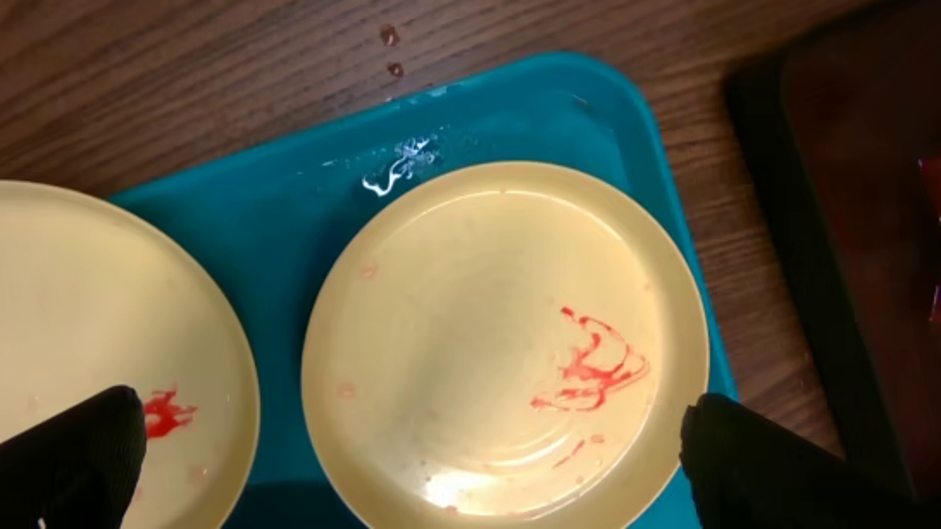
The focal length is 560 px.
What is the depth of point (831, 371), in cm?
27.8
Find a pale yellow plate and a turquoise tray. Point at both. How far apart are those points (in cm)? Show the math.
Pale yellow plate: at (507, 354), depth ≈ 26.7 cm
Turquoise tray: at (266, 211), depth ≈ 25.3 cm
Difference across the image ≈ 13.0 cm
Depth difference = 26.7 - 25.3 = 1.4 cm
Distance = √(difference across the image² + depth difference²) = √(13.0² + 1.4²) = 13.1 cm
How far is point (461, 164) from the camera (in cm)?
26.1
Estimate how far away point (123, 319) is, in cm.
24.0
